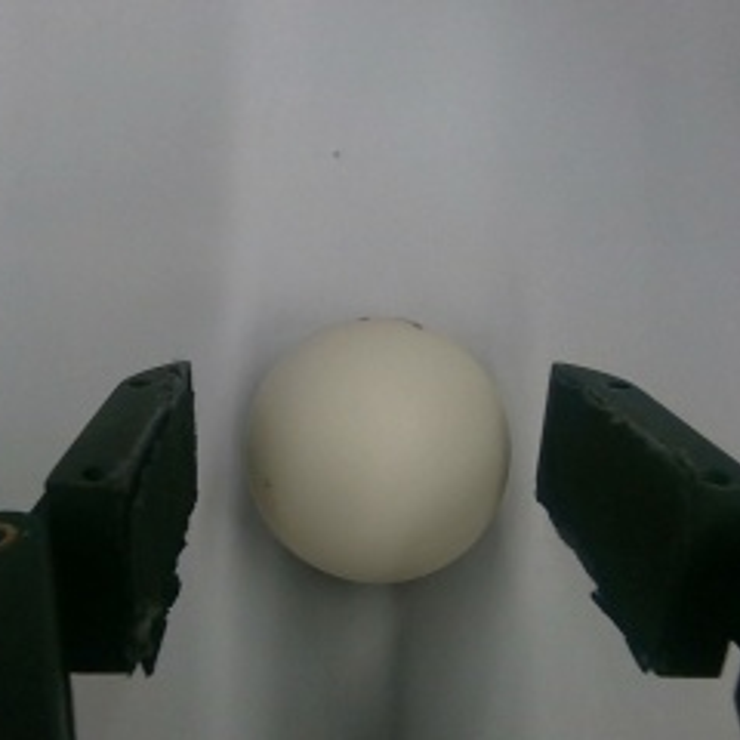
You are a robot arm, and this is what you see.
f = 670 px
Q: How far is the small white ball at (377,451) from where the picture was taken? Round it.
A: 9 centimetres
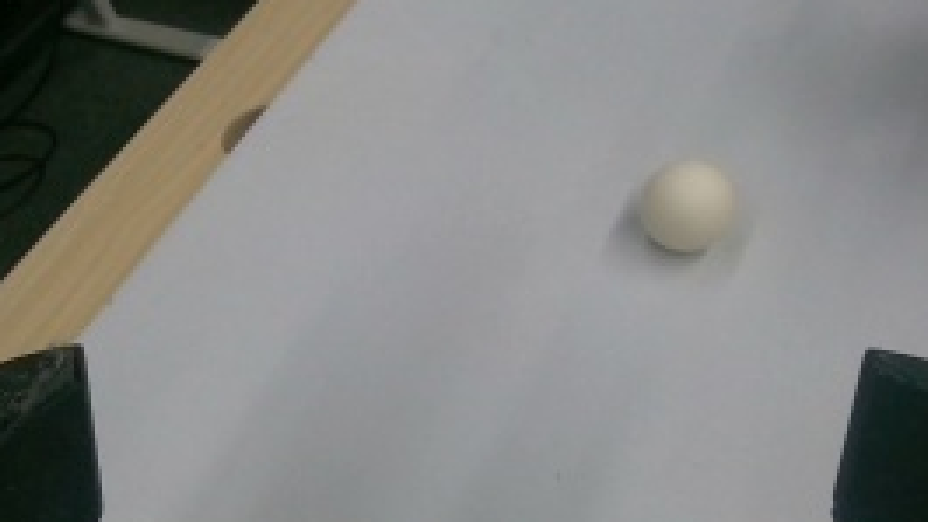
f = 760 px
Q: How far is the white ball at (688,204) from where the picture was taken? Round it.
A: 32 centimetres
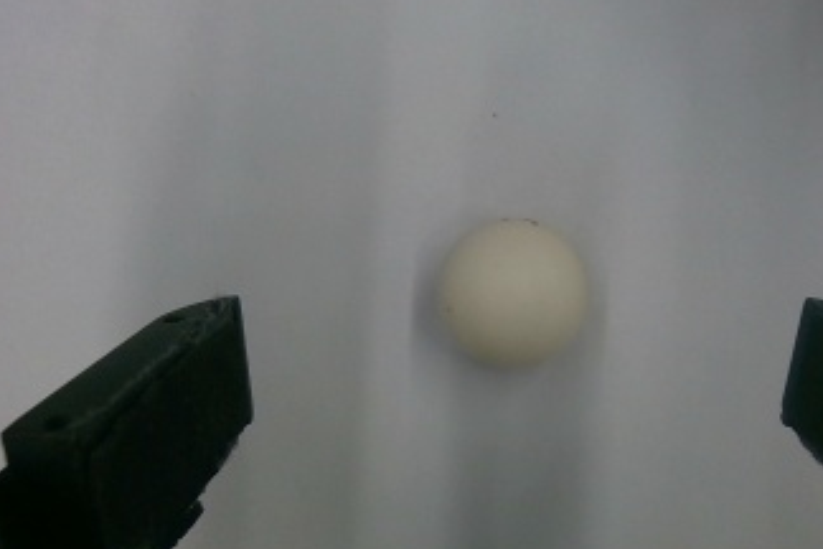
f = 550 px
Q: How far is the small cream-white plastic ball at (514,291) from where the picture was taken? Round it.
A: 13 centimetres
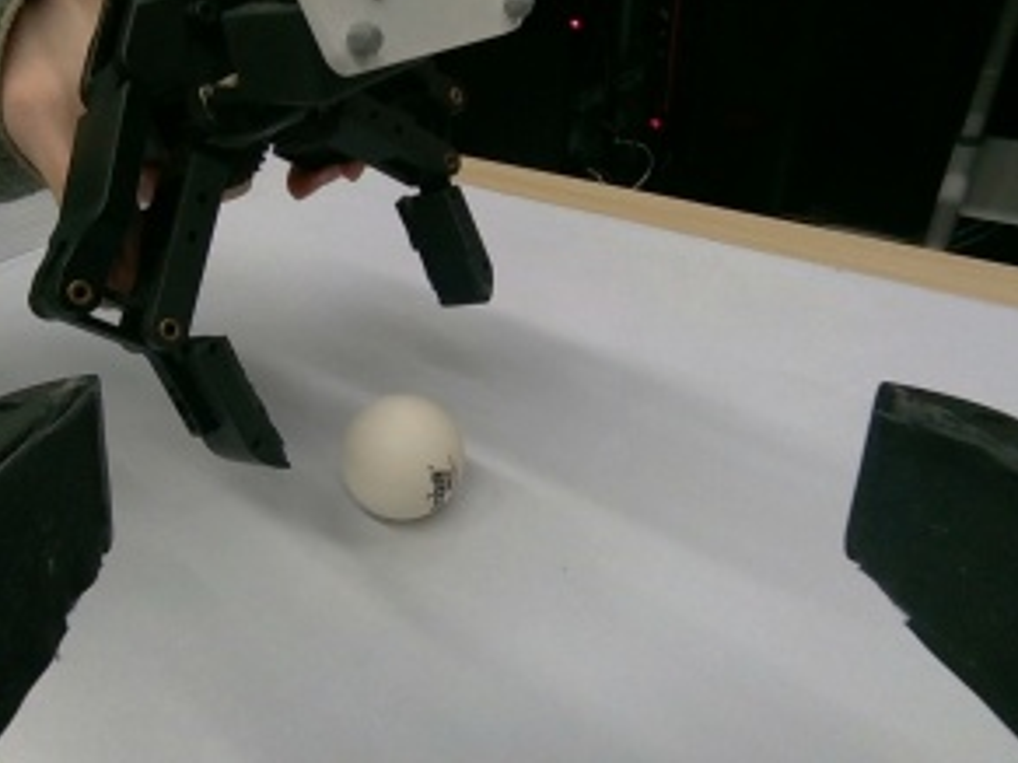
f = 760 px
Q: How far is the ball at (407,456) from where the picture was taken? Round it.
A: 23 centimetres
